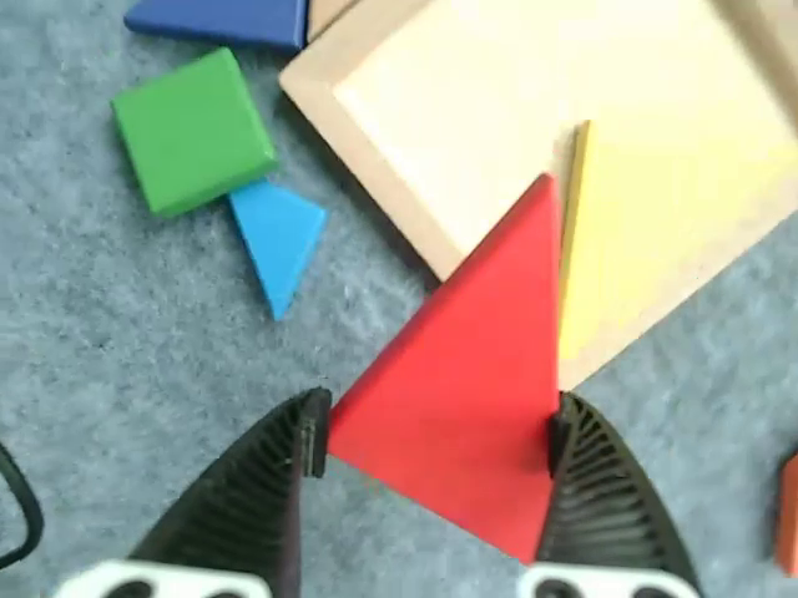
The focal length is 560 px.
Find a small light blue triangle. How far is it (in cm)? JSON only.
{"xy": [281, 238], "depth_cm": 15.6}
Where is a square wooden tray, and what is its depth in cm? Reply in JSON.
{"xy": [374, 118], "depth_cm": 15.8}
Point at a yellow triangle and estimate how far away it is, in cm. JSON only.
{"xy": [653, 231], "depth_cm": 15.9}
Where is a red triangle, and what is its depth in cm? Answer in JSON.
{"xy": [480, 349], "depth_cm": 10.7}
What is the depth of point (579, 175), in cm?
15.7
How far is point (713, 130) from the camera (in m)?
0.159
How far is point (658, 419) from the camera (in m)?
0.178
